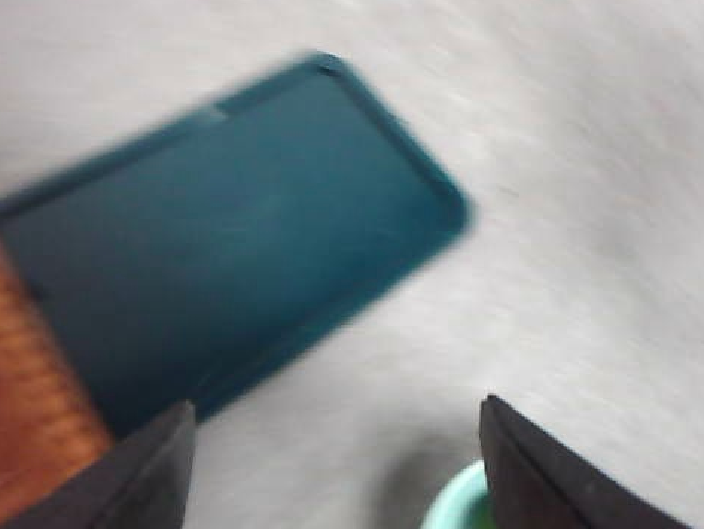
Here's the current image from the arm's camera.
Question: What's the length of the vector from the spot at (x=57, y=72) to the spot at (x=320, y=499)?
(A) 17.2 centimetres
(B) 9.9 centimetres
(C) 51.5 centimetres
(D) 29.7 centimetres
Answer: D

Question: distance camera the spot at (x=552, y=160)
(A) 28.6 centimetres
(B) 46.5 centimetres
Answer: B

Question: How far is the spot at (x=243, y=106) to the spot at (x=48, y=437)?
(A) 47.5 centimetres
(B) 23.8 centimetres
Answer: B

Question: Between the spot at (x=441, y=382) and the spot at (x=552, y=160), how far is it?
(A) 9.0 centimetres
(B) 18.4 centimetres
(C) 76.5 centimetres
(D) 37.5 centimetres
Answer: B

